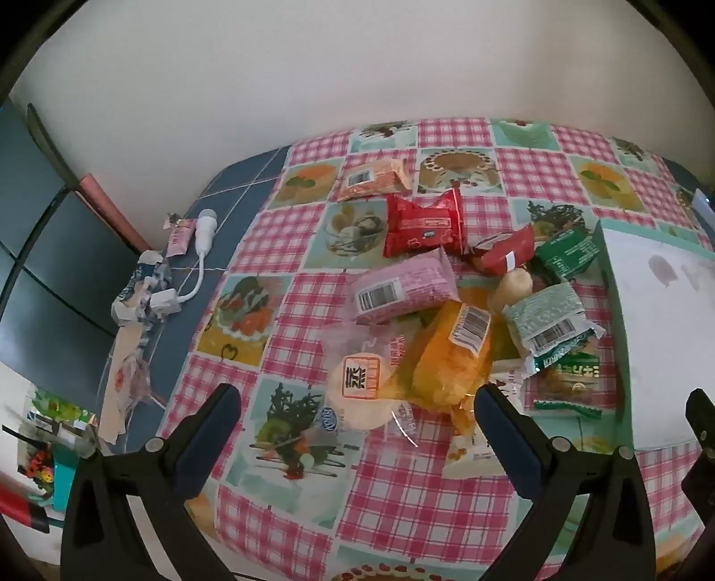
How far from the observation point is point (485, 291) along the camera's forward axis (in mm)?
233

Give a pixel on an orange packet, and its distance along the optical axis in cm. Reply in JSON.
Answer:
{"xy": [375, 178], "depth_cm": 32.2}

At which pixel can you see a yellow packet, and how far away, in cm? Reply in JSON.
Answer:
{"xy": [452, 352], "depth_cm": 16.1}

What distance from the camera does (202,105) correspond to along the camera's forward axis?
0.47 metres

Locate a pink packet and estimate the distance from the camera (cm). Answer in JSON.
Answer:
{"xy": [402, 291], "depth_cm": 22.1}

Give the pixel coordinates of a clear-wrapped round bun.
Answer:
(362,393)

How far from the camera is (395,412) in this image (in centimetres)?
17.9

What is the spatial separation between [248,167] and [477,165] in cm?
51.0

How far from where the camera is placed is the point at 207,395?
265 mm

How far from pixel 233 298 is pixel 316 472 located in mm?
237

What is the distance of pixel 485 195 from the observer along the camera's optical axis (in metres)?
0.29

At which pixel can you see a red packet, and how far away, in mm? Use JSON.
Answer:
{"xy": [425, 223], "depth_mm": 251}

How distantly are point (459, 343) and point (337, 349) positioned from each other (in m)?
0.12

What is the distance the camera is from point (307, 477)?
0.629 ft

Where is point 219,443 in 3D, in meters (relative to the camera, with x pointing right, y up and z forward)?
(-0.048, -0.048, 0.079)

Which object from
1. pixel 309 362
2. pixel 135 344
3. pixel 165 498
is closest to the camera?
pixel 165 498

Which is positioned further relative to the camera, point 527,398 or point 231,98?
point 231,98

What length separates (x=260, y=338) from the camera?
283mm

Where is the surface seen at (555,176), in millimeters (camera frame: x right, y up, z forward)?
(276, 180, 273)

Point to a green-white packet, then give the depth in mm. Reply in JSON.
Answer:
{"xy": [547, 322], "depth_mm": 158}

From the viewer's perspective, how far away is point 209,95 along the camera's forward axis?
17.64 inches

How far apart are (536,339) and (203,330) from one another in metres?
0.36

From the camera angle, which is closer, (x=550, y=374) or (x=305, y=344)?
(x=550, y=374)
